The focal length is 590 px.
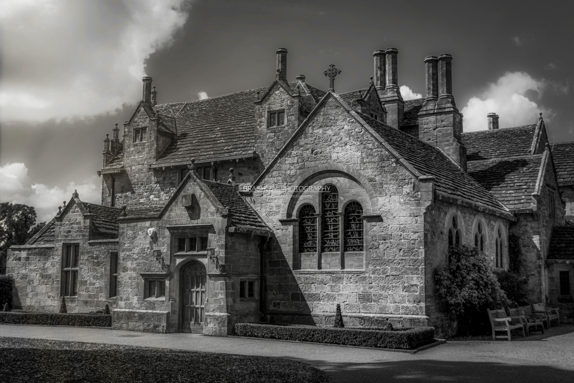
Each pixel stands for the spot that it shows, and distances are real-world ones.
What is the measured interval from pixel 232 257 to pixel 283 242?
248 centimetres

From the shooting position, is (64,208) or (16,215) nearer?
(64,208)

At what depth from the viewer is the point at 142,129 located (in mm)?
32594

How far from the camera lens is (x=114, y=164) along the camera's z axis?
33.8 meters

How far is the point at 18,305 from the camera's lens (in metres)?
29.9

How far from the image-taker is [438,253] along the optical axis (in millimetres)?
20672

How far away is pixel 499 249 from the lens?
25953 millimetres

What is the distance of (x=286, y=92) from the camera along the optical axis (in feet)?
92.5

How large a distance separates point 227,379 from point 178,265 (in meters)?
11.0

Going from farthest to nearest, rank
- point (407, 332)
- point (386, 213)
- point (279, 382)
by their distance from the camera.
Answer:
point (386, 213) > point (407, 332) > point (279, 382)

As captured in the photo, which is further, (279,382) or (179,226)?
(179,226)

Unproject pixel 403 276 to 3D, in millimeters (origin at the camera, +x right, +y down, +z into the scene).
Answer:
(3948, 2894, 19953)

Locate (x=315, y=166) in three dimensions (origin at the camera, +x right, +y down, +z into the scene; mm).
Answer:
(1112, -945, 22531)

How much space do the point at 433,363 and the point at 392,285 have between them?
545cm

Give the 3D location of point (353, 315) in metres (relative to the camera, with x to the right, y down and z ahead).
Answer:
(2.35, 4.36, 20.61)

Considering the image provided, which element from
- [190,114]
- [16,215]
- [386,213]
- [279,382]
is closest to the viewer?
[279,382]

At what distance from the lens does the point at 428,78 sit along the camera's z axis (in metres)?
31.3

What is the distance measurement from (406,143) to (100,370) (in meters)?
15.9

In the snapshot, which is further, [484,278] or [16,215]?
[16,215]

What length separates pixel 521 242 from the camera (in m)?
27.3

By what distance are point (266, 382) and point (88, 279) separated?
1844cm

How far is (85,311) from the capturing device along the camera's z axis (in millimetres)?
27484

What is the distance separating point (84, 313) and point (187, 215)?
29.7 feet
